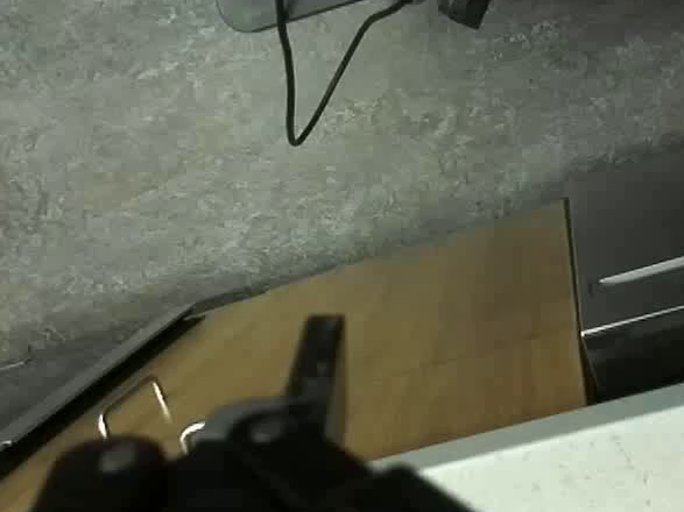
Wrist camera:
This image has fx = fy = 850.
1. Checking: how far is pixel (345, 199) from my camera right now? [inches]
53.5 inches
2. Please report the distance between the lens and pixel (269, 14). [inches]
20.9 inches
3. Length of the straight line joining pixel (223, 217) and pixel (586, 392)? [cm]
98.2 centimeters
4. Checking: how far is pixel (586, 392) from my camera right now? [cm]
51.0 centimeters
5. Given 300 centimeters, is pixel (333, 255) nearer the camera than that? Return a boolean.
True
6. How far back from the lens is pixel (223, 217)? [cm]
141.9 centimeters
